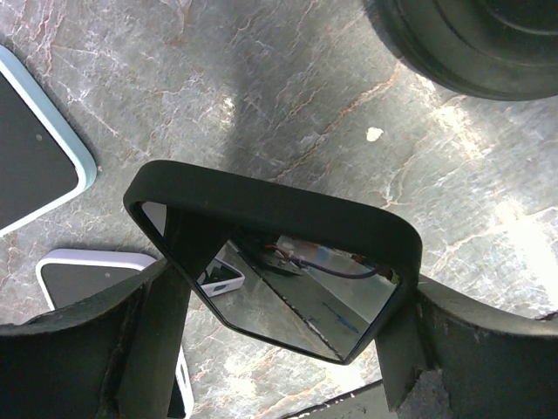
Operator: teleop check: sideways distance from claw to the phone located at [47, 166]? Use a full sentence.
Robot: Measured left/right from the fingertips, the phone located at [47, 166] sits 11.1 cm to the left.
Operator: Project the fingertip-to-phone located at [47, 166] vector onto the approach axis: how long is it? Use a full sentence.
Robot: The axial distance from the jaws to the phone located at [47, 166] is 3.8 cm.
